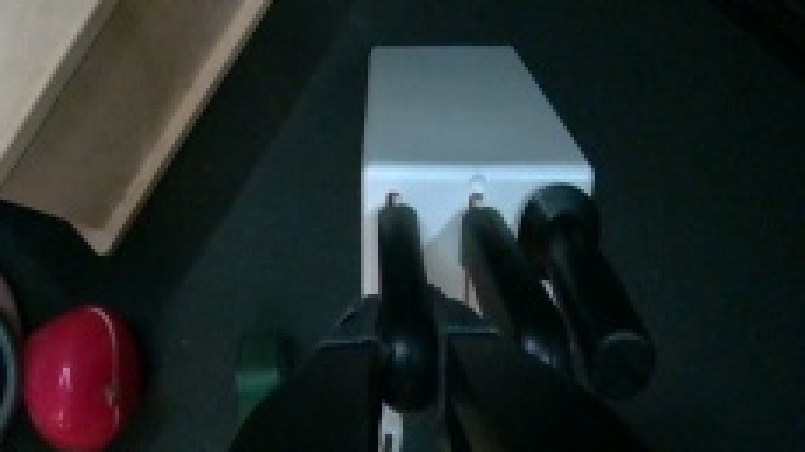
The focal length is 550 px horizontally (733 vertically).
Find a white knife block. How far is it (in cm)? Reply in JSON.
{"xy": [470, 117], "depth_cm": 22.0}
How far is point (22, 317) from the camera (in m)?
0.33
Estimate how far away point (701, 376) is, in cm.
30.1
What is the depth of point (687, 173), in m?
0.31
